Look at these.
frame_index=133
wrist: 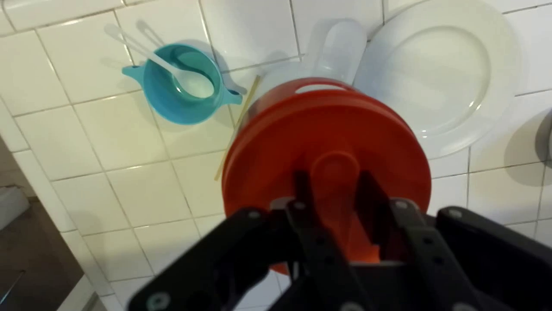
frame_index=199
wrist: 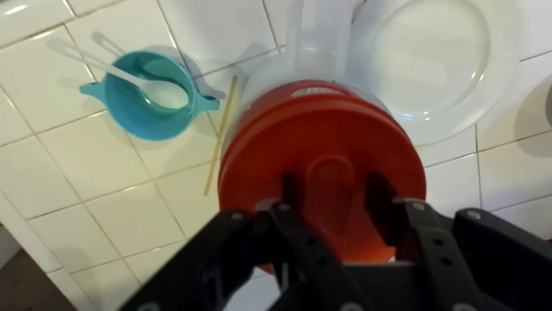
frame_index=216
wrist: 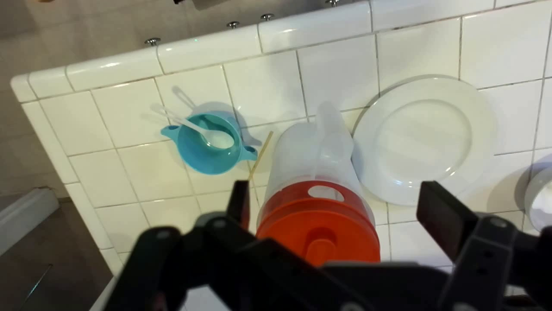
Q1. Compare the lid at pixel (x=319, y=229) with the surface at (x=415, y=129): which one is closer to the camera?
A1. The lid at pixel (x=319, y=229).

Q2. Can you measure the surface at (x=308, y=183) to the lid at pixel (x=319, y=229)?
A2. About 5.2 cm.

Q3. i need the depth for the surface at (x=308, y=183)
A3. About 31.1 cm.

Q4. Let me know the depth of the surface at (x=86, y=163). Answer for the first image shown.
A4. About 49.7 cm.

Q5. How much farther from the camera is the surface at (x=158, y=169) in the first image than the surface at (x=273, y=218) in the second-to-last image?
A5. 37.9 cm.

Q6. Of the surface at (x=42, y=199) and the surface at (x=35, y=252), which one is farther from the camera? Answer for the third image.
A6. The surface at (x=35, y=252).

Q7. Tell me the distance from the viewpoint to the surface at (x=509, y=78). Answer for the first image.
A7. About 41.6 cm.

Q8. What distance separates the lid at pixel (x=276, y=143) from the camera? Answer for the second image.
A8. About 15.7 cm.

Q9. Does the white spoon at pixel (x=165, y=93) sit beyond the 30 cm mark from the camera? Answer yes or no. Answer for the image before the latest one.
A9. Yes.

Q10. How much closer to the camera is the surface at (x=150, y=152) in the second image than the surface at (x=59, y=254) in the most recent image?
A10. 161.7 cm.

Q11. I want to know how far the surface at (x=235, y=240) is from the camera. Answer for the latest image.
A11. About 10.6 cm.

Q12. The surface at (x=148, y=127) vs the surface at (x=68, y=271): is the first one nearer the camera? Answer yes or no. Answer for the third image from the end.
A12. Yes.

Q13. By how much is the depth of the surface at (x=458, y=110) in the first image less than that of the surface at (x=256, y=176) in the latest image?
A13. 10.7 cm.

